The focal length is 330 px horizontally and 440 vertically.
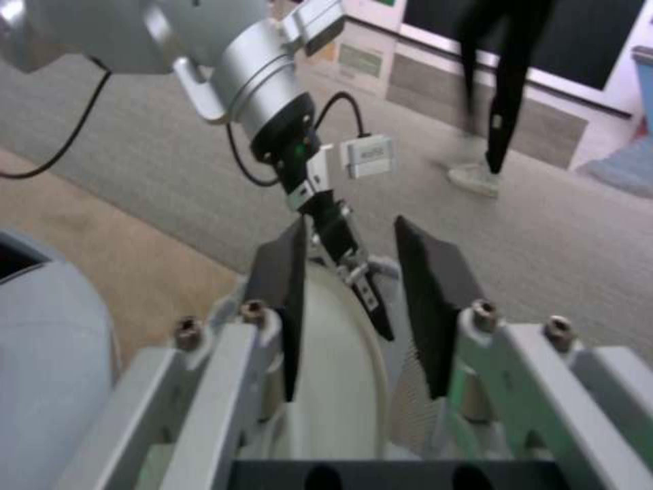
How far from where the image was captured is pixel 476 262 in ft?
3.236
